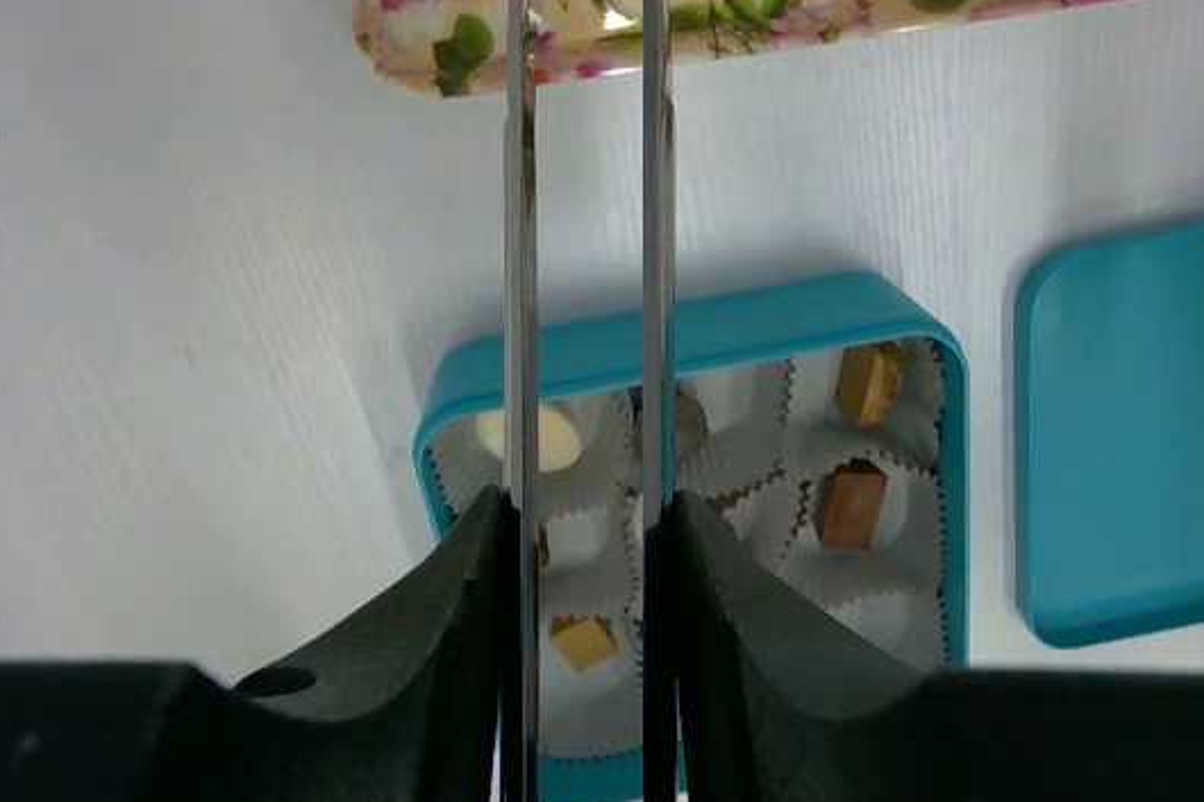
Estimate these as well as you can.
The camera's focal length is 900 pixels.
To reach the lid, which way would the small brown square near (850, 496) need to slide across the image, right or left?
Right.
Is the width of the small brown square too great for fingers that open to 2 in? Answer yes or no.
No.
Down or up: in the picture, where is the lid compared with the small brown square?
Up.
